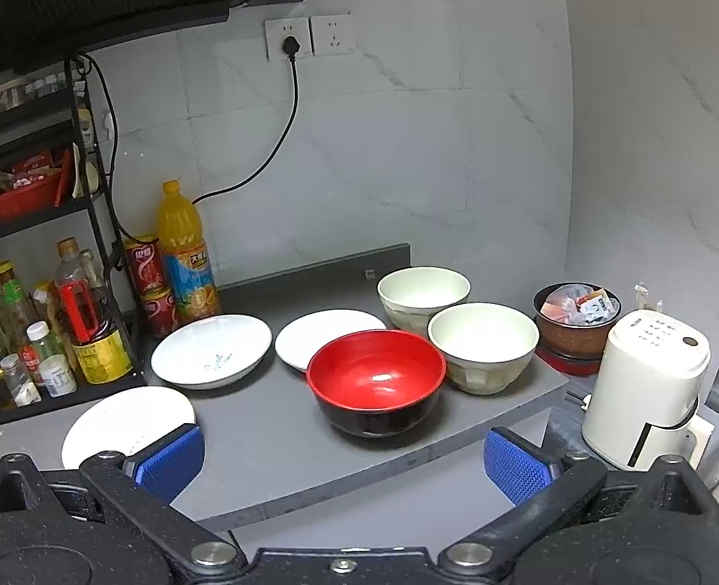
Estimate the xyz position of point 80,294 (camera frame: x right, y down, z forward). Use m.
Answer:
(-0.408, -0.004, 0.541)

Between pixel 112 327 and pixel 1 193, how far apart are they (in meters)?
0.275

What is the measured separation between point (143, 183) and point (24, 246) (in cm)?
26.0

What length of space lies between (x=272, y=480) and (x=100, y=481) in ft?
1.340

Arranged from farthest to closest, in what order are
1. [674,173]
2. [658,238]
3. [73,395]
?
1. [658,238]
2. [674,173]
3. [73,395]

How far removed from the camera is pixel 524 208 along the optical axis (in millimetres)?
1043

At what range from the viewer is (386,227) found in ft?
2.976

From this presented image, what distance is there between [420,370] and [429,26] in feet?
2.293

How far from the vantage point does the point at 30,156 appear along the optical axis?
1.809ft

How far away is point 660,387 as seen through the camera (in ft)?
1.817

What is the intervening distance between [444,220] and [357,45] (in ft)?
1.402

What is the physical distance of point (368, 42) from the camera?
74.3cm

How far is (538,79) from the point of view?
920 mm

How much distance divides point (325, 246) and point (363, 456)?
1.638 feet

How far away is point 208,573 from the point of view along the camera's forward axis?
4.7 cm

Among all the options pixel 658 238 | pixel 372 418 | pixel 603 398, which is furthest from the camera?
pixel 658 238

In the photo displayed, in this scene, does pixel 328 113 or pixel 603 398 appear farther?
pixel 328 113

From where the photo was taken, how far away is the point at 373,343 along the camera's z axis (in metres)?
0.556

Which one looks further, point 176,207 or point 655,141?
point 655,141

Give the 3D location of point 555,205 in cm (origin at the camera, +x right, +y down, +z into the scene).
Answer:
(53.4, -24.3, 108.2)

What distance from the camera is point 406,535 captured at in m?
0.533

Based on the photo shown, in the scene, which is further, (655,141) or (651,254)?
(651,254)

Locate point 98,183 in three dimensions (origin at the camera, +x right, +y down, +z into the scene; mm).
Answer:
(-426, -188, 608)
